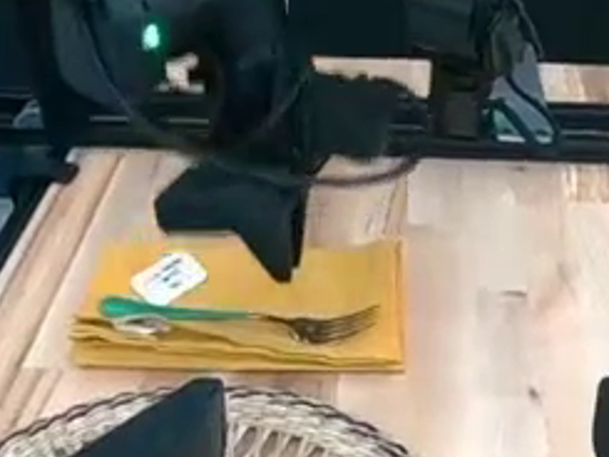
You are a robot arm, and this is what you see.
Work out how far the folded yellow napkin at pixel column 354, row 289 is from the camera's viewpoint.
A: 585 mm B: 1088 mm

A: 585 mm

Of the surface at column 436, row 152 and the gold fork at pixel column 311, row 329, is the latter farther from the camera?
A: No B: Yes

A: No

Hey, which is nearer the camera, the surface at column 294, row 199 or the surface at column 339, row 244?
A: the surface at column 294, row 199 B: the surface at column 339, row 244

A: the surface at column 294, row 199

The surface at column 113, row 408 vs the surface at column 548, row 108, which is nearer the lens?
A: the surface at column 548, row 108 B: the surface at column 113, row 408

B: the surface at column 113, row 408

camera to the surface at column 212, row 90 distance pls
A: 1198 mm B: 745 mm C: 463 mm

C: 463 mm

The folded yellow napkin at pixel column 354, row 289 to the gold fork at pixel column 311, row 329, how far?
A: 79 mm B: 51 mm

B: 51 mm

